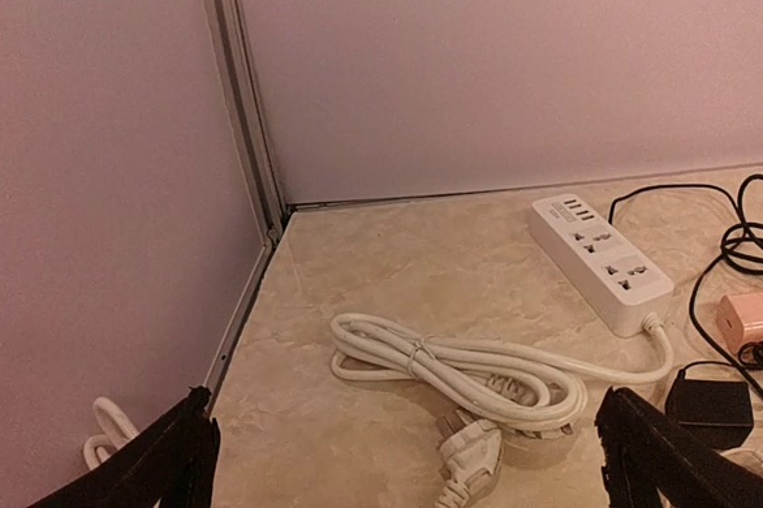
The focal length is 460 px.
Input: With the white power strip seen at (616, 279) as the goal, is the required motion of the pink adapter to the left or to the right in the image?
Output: Left.
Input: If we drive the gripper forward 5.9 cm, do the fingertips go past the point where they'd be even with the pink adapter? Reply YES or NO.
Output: NO.
